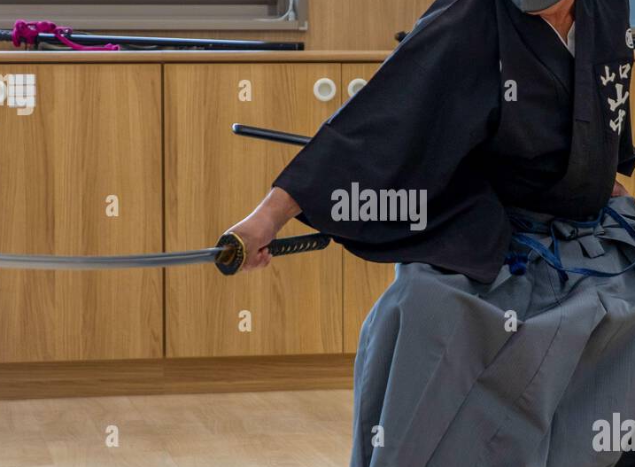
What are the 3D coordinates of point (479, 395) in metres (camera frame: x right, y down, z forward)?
(0.26, 0.26, 2.07)

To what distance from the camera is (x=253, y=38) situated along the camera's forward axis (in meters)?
4.24

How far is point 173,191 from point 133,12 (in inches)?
32.0

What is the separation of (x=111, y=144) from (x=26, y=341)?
0.59 metres

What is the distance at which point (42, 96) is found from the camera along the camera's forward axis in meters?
3.67

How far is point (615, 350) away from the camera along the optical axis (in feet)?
7.18

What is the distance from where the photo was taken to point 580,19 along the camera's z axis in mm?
2348

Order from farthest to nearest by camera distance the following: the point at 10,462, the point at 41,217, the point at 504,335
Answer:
the point at 41,217 > the point at 10,462 > the point at 504,335

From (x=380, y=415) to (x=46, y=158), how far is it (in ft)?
6.12

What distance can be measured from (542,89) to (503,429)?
1.99 feet

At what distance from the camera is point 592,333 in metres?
2.16

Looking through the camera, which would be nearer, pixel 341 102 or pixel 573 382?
pixel 573 382

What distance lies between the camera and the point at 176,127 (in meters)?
3.72

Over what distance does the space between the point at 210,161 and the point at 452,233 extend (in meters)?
1.63

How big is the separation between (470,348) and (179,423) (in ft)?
4.76

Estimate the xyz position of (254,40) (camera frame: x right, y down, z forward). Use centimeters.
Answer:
(-20, -62, 424)

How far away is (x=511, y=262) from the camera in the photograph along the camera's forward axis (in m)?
2.24

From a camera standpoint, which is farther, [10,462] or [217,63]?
[217,63]

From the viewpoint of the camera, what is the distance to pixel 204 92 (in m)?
3.73

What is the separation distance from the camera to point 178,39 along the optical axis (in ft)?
13.6

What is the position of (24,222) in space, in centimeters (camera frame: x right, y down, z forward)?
(-80, -3, 366)

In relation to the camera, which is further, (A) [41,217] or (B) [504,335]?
(A) [41,217]

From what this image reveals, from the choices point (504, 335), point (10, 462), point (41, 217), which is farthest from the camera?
point (41, 217)
